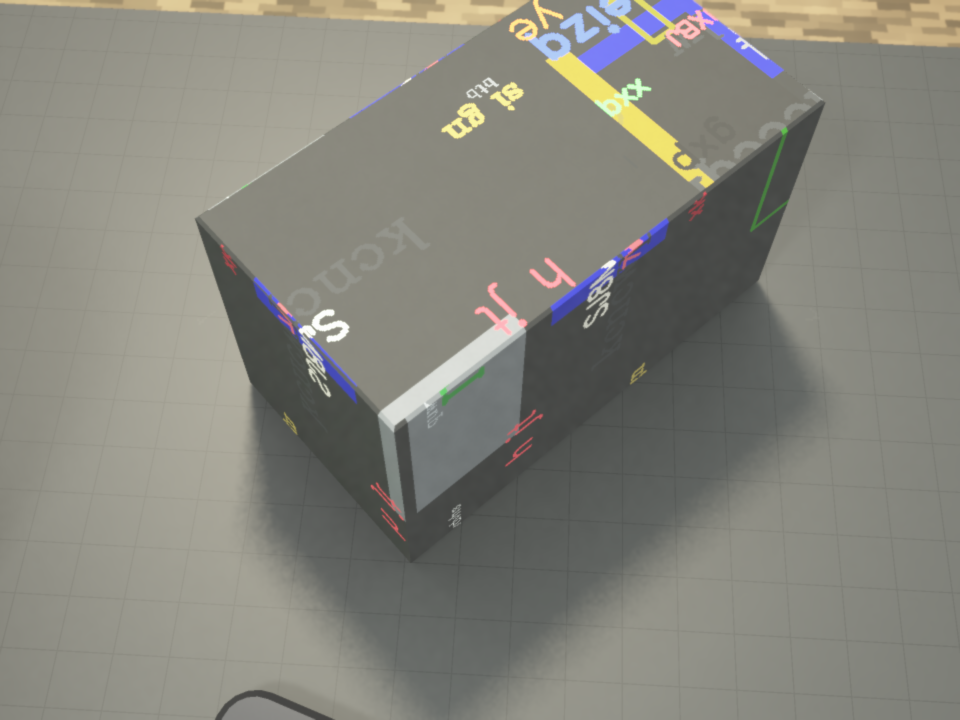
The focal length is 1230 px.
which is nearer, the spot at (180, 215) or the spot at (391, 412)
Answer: The spot at (391, 412), by the look of it.
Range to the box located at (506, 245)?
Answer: 25.5 cm, roughly.
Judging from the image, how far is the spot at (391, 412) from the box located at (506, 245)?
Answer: It's about 4.5 cm.
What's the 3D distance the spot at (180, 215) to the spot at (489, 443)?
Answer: It comes to 12.9 cm.
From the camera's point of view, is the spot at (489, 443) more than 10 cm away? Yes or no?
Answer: Yes
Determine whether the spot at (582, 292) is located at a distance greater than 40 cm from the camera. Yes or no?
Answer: No
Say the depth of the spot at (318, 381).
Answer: Somewhere near 26.0 cm.
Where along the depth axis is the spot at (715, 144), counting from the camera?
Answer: Roughly 26.8 cm from the viewpoint.
